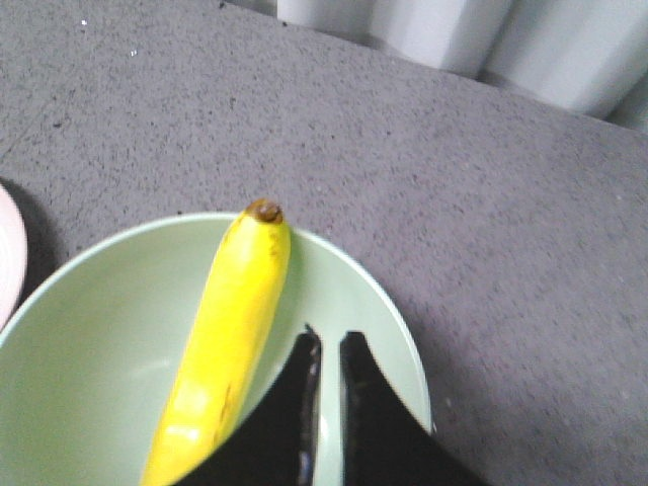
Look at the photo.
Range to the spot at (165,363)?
29.0 centimeters
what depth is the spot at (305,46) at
46.6 centimeters
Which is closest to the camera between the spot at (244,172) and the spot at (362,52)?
The spot at (244,172)
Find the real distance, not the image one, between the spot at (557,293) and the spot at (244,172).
25.1 centimeters
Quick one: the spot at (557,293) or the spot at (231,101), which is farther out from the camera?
The spot at (231,101)
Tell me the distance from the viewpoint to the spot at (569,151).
43.6 centimeters
